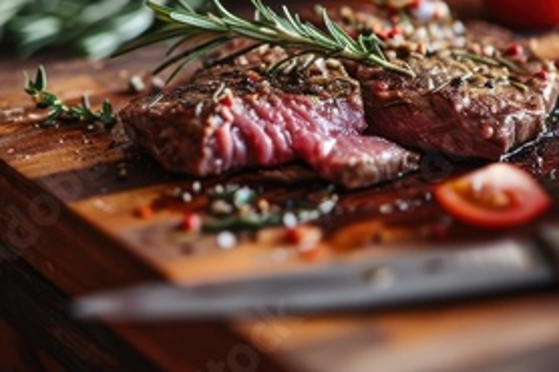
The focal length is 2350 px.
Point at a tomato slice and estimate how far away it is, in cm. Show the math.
Location: (493, 196)
Edge pixels: (435, 194), (549, 200)
Apparent span = sqrt((549 - 435)**2 + (200 - 194)**2) = 114 px
Actual span ~ 3.8 cm
Distance = focal length * actual span / apparent span = 2350 * 3.8 / 114 = 78.3 cm
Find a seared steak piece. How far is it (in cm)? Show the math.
Location: (264, 121)
Edge pixels: (121, 111), (415, 153)
Apparent span = sqrt((415 - 121)**2 + (153 - 111)**2) = 297 px
Actual span ~ 10.3 cm
Distance = focal length * actual span / apparent span = 2350 * 10.3 / 297 = 81.5 cm
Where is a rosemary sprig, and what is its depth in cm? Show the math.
Location: (256, 31)
Edge pixels: (129, 45), (411, 69)
Apparent span = sqrt((411 - 129)**2 + (69 - 45)**2) = 283 px
Actual span ~ 10.2 cm
Distance = focal length * actual span / apparent span = 2350 * 10.2 / 283 = 84.7 cm
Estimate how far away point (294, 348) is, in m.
0.709
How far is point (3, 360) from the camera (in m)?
0.853
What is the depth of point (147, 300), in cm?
72.9
